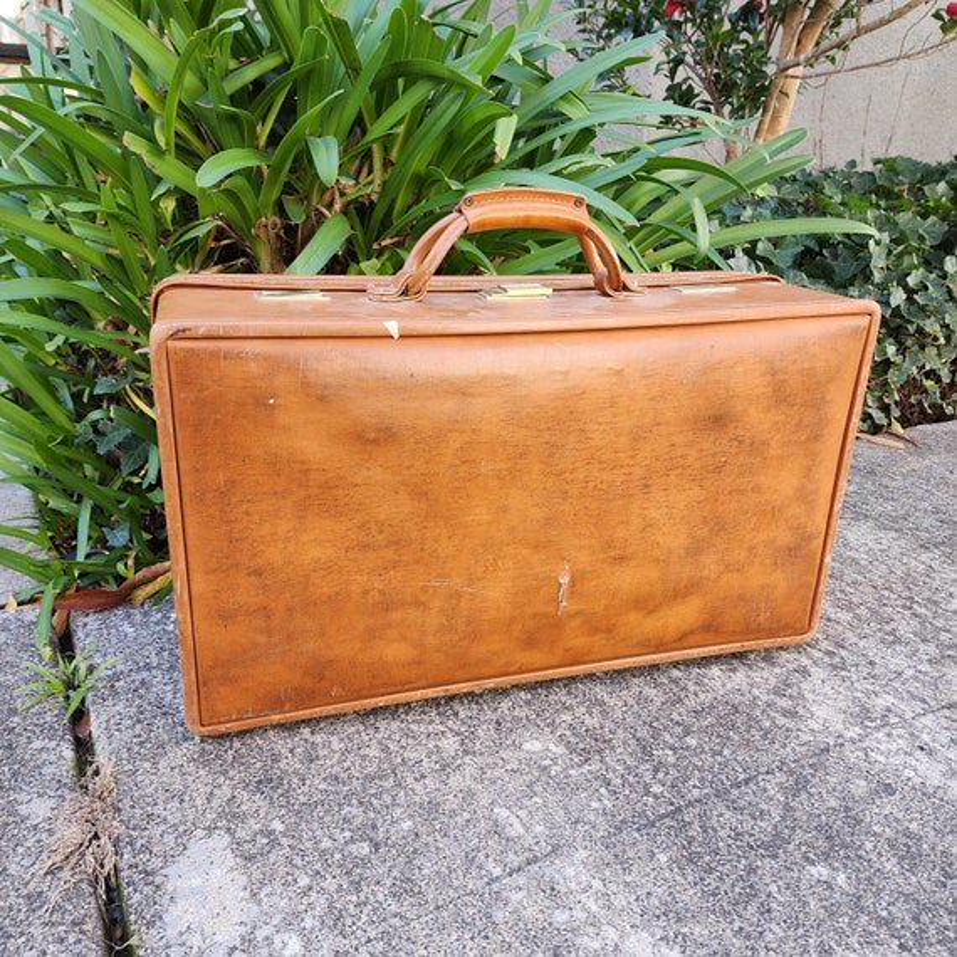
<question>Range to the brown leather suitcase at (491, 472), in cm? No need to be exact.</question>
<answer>The brown leather suitcase at (491, 472) sits about 113 centimetres away.</answer>
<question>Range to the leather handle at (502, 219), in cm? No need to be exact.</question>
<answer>The leather handle at (502, 219) sits about 117 centimetres away.</answer>
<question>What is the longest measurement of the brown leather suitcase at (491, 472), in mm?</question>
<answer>Roughly 592 millimetres.</answer>
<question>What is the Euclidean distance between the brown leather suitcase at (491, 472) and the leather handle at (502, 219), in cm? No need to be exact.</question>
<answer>Close to 22 centimetres.</answer>
